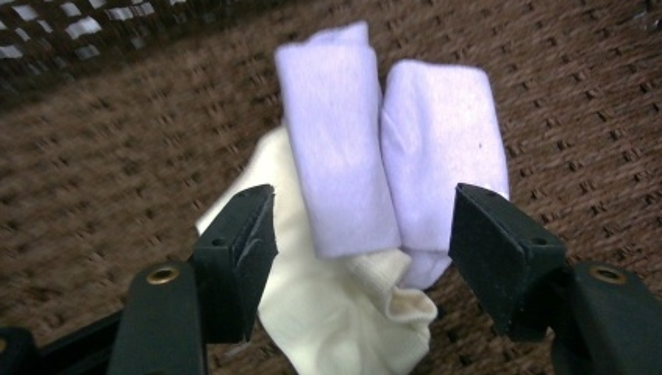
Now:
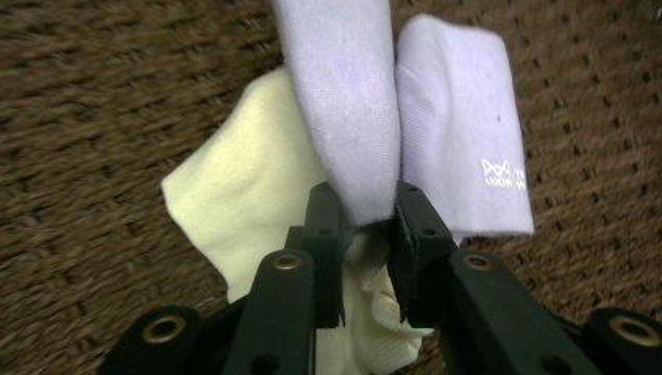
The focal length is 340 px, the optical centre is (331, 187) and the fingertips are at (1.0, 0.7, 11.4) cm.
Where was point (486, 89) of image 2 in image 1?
[467, 120]
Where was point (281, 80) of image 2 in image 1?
[285, 136]
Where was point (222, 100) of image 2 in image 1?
[238, 148]
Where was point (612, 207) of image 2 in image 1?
[613, 219]
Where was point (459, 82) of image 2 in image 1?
[441, 116]
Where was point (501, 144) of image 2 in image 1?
[484, 169]
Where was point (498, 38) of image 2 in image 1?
[480, 71]
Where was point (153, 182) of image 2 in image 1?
[186, 220]
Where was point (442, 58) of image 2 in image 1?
[420, 99]
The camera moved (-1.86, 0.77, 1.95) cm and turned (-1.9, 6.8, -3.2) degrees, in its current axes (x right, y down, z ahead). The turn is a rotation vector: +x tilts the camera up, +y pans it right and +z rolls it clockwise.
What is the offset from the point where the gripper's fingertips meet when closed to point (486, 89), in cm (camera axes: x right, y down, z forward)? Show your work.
Match in image 1: (467, 120)
Lens distortion: small
Without the rotation = (467, 120) rotated by (1.9, -6.8, 3.2) degrees = (427, 117)
Disparity in x = 427 - 486 = -59 px
Pixels from centre = 427 - 331 = 96 px
Depth = (focal length × move right - pixels from centre × move ahead) / disparity = (340 × (-1.86) - 96 × 1.95) / (-59) = (-632.4 - 187.2) / (-59) = -819.6 / (-59) = 13.9 cm
Right of the camera = (x - centre x) × depth / focal length = (486 - 331) × 13.9 / 340 = 6.3 cm
Down from the camera = (y - centre y) × depth / focal length = (89 - 187) × 13.9 / 340 = -4.0 cm
Offset = (right, down, depth) - fingertips = (6.3, -4.0, 13.9) - (1.0, 0.7, 11.4) = (5.3, -4.7, 2.5) cm
Between the fingers? no
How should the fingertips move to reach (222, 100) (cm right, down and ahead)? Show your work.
Match in image 1: (238, 148)
Lens distortion: small
Without the rotation = (238, 148) rotated by (1.9, -6.8, 3.2) degrees = (195, 128)
Disparity in y = 128 - 100 = 28 px
Pixels from centre = 128 - 187 = -59 px
Depth = (focal length × move down - pixels from centre × move ahead) / disparity = (340 × 0.77 - (-59) × 1.95) / 28 = (261.8 - (-115.05)) / 28 = 376.85 / 28 = 13.5 cm
Right of the camera = (x - centre x) × depth / focal length = (222 - 331) × 13.5 / 340 = -4.3 cm
Down from the camera = (y - centre y) × depth / focal length = (100 - 187) × 13.5 / 340 = -3.5 cm
Offset = (right, down, depth) - fingertips = (-4.3, -3.5, 13.5) - (1.0, 0.7, 11.4) = (-5.3, -4.2, 2.1) cm
Between the fingers? no
